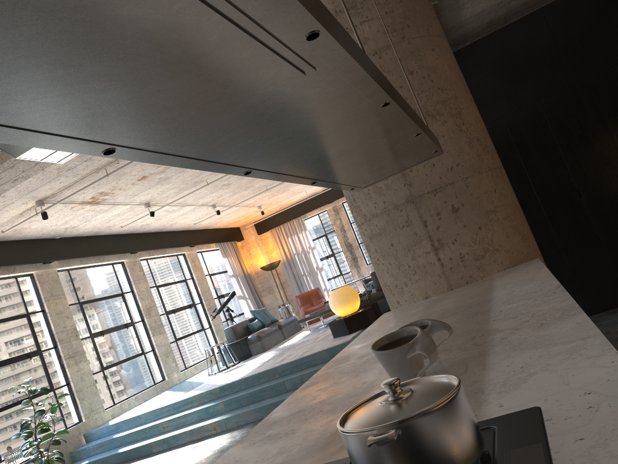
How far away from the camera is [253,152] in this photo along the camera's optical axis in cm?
154

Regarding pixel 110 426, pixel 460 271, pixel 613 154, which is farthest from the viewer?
pixel 110 426

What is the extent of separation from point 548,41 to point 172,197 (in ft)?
21.5

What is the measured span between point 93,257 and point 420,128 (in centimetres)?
913

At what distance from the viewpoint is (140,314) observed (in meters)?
10.7

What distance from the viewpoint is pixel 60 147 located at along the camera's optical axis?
101 centimetres

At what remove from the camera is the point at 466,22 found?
211 inches

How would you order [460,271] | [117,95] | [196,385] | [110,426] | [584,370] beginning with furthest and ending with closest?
1. [196,385]
2. [110,426]
3. [460,271]
4. [584,370]
5. [117,95]

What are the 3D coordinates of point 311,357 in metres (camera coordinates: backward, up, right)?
(-7.04, -1.65, 0.04)

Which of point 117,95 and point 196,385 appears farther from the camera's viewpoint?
point 196,385

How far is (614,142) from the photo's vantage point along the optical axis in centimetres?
516

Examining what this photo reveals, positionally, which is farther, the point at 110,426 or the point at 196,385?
the point at 196,385

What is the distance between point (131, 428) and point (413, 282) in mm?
6253

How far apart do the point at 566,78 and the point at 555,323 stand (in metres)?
4.61

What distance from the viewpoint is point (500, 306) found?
204cm

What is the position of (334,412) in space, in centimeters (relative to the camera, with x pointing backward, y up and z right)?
(-143, -48, 7)

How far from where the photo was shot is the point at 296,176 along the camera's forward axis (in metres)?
2.07

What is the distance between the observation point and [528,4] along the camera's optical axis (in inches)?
218

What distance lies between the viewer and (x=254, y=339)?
1019 cm

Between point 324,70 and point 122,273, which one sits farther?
point 122,273

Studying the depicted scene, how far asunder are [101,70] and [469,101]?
10.2ft

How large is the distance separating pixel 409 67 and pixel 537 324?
2.23m

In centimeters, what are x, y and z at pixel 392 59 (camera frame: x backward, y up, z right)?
(-334, 108, 52)
